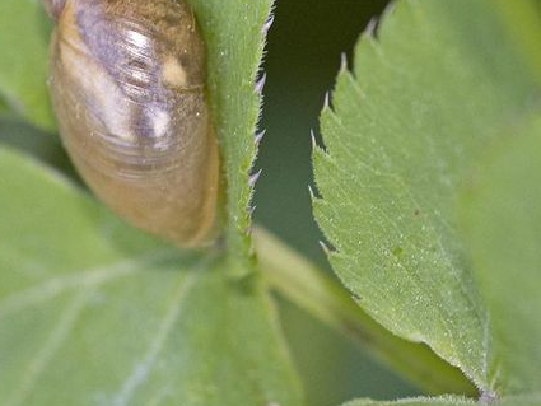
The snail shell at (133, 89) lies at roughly 70 millimeters from the camera.
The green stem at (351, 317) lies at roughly 80 millimeters from the camera.
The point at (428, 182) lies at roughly 67 millimeters from the camera.
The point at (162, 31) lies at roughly 69 millimeters from the camera.
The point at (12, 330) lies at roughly 85 millimeters from the camera.
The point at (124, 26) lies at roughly 69 millimeters from the camera.
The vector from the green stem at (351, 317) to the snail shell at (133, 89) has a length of 19 millimeters.
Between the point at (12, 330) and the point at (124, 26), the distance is 24 millimeters.
